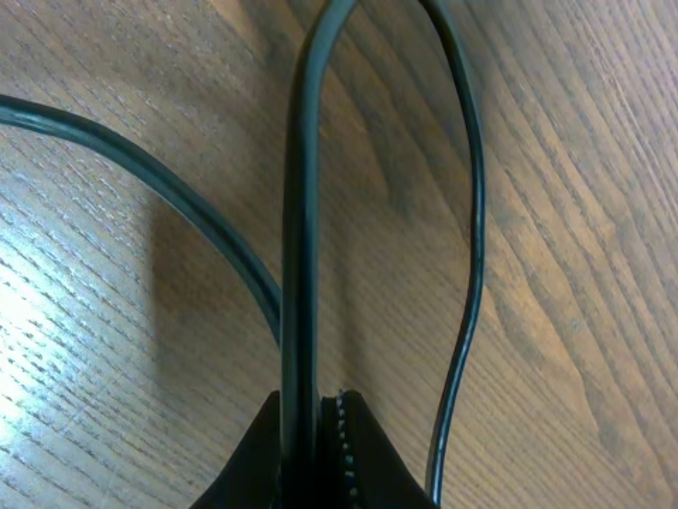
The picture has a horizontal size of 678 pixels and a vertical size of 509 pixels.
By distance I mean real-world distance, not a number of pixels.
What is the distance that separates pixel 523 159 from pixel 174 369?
0.146 metres

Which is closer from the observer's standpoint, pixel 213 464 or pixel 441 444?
pixel 213 464

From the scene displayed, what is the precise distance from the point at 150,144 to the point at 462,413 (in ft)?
0.494

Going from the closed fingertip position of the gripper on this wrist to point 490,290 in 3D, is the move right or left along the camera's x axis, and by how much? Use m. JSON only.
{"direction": "right", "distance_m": 0.064}

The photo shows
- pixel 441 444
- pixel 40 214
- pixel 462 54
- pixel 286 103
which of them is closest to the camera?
pixel 40 214

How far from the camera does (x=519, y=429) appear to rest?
198 millimetres

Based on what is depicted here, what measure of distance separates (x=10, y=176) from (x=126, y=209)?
0.095 feet

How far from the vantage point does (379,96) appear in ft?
0.494

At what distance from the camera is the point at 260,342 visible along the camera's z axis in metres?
0.147

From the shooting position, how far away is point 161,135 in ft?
0.414

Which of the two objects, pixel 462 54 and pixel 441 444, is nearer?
pixel 462 54

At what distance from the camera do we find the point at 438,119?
161 millimetres

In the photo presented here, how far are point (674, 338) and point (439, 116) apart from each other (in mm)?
171

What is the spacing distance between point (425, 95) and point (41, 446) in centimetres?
16.1

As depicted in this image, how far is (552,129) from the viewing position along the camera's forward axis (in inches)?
7.13

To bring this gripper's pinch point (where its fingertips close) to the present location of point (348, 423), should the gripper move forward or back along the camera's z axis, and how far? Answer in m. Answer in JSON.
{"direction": "back", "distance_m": 0.018}

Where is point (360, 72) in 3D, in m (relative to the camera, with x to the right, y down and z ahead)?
(0.007, -0.058, 0.147)

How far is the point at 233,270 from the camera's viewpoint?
140 mm

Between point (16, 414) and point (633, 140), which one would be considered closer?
point (16, 414)

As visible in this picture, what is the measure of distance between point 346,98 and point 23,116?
9.1 cm

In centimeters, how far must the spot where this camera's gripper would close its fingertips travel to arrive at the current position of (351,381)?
6.9

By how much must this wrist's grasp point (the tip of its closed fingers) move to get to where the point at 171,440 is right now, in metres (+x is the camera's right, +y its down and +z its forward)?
(-0.047, 0.024, 0.045)

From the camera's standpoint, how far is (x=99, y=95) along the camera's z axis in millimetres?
119

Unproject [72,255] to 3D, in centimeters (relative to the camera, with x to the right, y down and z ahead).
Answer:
(-7.3, 0.0, 12.2)

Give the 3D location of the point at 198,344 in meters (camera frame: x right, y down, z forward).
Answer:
(-0.043, 0.028, 0.139)

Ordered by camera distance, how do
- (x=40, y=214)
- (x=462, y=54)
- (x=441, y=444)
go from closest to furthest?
1. (x=40, y=214)
2. (x=462, y=54)
3. (x=441, y=444)

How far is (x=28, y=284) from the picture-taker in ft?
0.389
